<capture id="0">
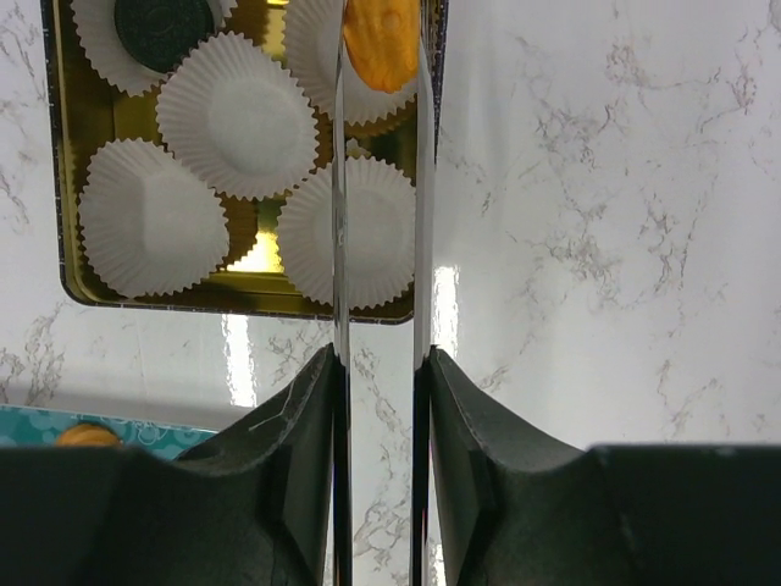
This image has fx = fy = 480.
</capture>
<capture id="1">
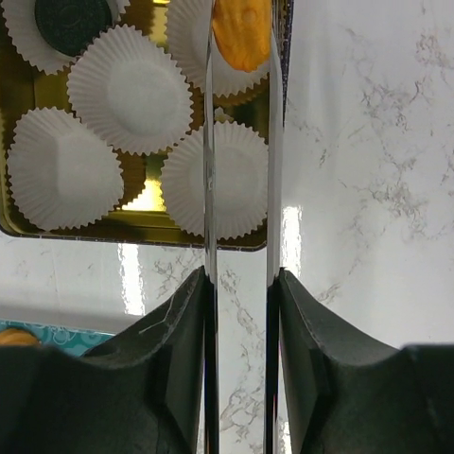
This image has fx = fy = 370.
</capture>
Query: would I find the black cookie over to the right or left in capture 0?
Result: left
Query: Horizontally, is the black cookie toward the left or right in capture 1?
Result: left
